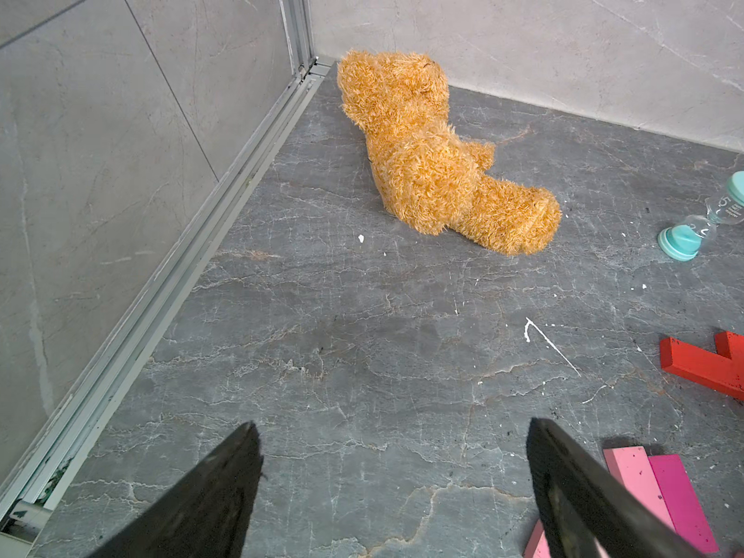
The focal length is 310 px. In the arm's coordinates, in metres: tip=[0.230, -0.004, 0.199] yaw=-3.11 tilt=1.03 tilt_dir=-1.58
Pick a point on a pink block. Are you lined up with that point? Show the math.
Pink block: at (681, 501)
Where the gripper would land if lowered straight down: (381, 465)
Offset right in the image ≈ 0.237 m
Offset up in the image ≈ -0.023 m
Image right, in the arm's axes = (cos(yaw), sin(yaw)) = (cos(-3.11), sin(-3.11)) = (-1.000, -0.032)
Image up, in the arm's axes = (-sin(yaw), cos(yaw)) = (0.032, -1.000)
Move = offset right × image right + offset up × image up = 0.237 × (-1.000, -0.032) + (-0.023) × (0.032, -1.000) = (-0.238, 0.015) m
Target = tip + move = (0.230, -0.004) + (-0.238, 0.015) = (-0.008, 0.011) m
Length of the move = √((-0.238)² + 0.015²) = 0.238 m
Lined up (within 0.02 m)? 0.238 ≥ 0.02, so no
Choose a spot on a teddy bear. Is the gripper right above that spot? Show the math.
Teddy bear: at (436, 189)
Where the gripper would land if lowered straight down: (381, 465)
Offset right in the image ≈ 0.030 m
Offset up in the image ≈ 0.150 m
Image right, in the arm's axes = (cos(yaw), sin(yaw)) = (cos(-3.11), sin(-3.11)) = (-1.000, -0.032)
Image up, in the arm's axes = (-sin(yaw), cos(yaw)) = (0.032, -1.000)
Move = offset right × image right + offset up × image up = 0.030 × (-1.000, -0.032) + 0.150 × (0.032, -1.000) = (-0.025, -0.151) m
Target = tip + move = (0.230, -0.004) + (-0.025, -0.151) = (0.205, -0.155) m
Length of the move = √((-0.025)² + (-0.151)²) = 0.153 m
Lined up (within 0.02 m)? 0.153 ≥ 0.02, so no
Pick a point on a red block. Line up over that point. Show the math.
Red block: at (731, 373)
Where the gripper would land if lowered straight down: (381, 465)
Offset right in the image ≈ 0.335 m
Offset up in the image ≈ 0.072 m
Image right, in the arm's axes = (cos(yaw), sin(yaw)) = (cos(-3.11), sin(-3.11)) = (-1.000, -0.032)
Image up, in the arm's axes = (-sin(yaw), cos(yaw)) = (0.032, -1.000)
Move = offset right × image right + offset up × image up = 0.335 × (-1.000, -0.032) + 0.072 × (0.032, -1.000) = (-0.333, -0.083) m
Target = tip + move = (0.230, -0.004) + (-0.333, -0.083) = (-0.103, -0.087) m
Length of the move = √((-0.333)² + (-0.083)²) = 0.343 m
Lined up already (within 0.02 m)? 0.343 ≥ 0.02, so no
